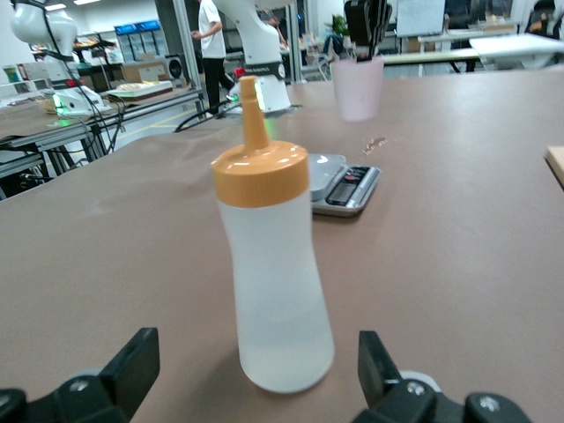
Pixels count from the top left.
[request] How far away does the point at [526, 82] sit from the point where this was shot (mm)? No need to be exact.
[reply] about 1118 mm
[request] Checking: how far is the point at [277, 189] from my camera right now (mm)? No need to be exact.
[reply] about 168 mm
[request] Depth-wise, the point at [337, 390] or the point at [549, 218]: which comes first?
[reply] the point at [337, 390]
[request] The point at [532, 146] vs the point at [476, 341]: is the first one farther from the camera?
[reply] yep
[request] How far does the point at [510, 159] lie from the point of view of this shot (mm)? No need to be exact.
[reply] about 558 mm
